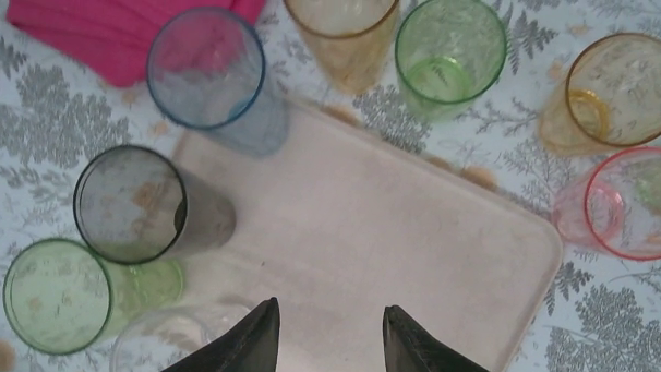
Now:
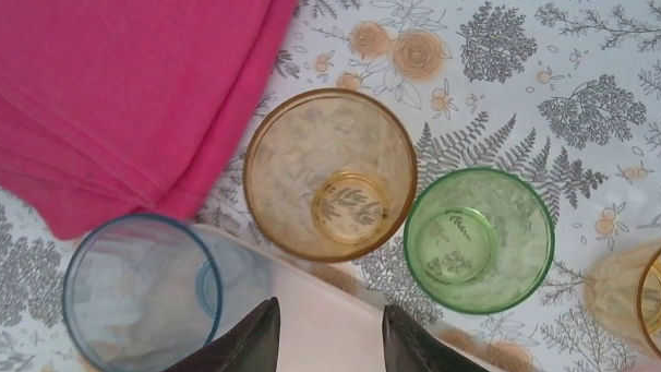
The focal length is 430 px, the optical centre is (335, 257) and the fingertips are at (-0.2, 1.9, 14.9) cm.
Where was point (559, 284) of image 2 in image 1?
[517, 119]
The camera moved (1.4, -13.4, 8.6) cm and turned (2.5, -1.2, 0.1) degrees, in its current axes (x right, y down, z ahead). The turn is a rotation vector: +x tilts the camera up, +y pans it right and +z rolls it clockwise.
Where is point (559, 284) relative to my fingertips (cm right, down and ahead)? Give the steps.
Same point in image 1: (517, 119)
Lens distortion: small
With the camera's turn undone = (517, 119) rotated by (-2.5, 1.2, -0.1) degrees = (525, 138)
Parallax in y = 138 - 284 = -146 px
Pixels from centre = 138 - 257 = -119 px
Depth = (focal length · move down - pixels from centre · move ahead) / parallax = (430 · (-13.4) - (-119) · 8.6) / (-146) = (-5762 - (-1023.4)) / (-146) = -4738.6 / (-146) = 32.5 cm
Right of the camera = (x - centre x) · depth / focal length = (559 - 335) · 32.5 / 430 = 16.9 cm
Down from the camera = (y - centre y) · depth / focal length = (284 - 257) · 32.5 / 430 = 2.0 cm
From the fingertips = (right, down, depth) - fingertips = (16.9, 2.0, 32.5) - (-0.2, 1.9, 14.9) = (17.1, 0.1, 17.6) cm
Between the fingers? no
